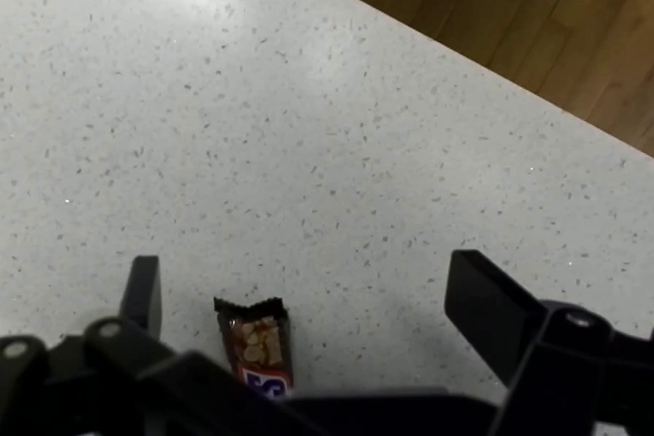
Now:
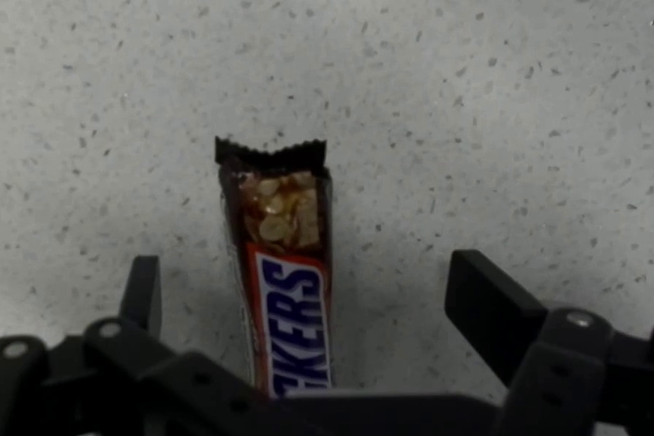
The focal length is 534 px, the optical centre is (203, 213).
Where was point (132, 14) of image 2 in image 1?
[159, 220]
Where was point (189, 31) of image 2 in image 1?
[195, 228]
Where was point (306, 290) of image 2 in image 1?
[276, 392]
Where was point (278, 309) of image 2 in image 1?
hidden
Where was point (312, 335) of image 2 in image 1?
hidden
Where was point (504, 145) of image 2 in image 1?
[399, 289]
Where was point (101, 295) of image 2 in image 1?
hidden
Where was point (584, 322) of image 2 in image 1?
on the gripper
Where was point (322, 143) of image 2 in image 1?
[280, 299]
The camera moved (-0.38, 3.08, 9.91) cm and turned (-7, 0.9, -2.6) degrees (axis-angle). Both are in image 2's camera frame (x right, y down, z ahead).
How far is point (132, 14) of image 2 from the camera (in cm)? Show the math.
Same point in image 1: (159, 220)
Lens distortion: small
Without the rotation = (159, 220) rotated by (7, -0.9, 2.6) degrees = (151, 152)
Shift in y = 152 - 14 = 138 px
Pixels from centre = 152 - 213 = -61 px
Depth = (focal length * move down - pixels from centre * move ahead) / shift = (534 * 3.08 - (-61) * 9.91) / 138 = (1644.72 - (-604.51)) / 138 = 2249.23 / 138 = 16.3 cm
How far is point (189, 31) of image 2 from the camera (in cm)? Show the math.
Same point in image 1: (195, 228)
Lens distortion: small
Without the rotation = (195, 228) rotated by (7, -0.9, 2.6) degrees = (187, 162)
Shift in y = 162 - 31 = 131 px
Pixels from centre = 162 - 213 = -51 px
Depth = (focal length * move down - pixels from centre * move ahead) / shift = (534 * 3.08 - (-51) * 9.91) / 131 = (1644.72 - (-505.41)) / 131 = 2150.13 / 131 = 16.4 cm
